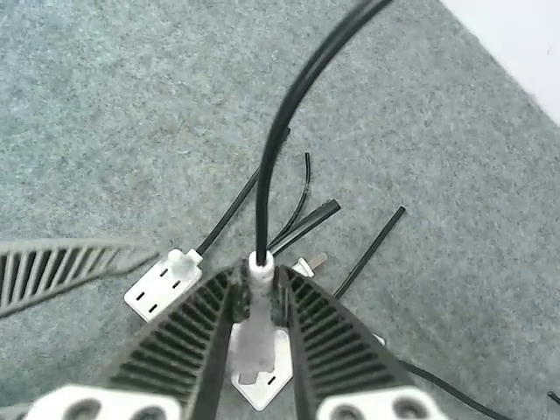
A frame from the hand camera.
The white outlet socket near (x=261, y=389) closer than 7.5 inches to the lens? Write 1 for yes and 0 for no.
0
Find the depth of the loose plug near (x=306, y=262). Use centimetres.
29.2 centimetres
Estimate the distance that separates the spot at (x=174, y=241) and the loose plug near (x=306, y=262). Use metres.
0.101 metres
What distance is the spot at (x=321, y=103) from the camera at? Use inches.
13.6 inches
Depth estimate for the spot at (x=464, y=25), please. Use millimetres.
389 millimetres
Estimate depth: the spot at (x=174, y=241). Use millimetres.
298 millimetres
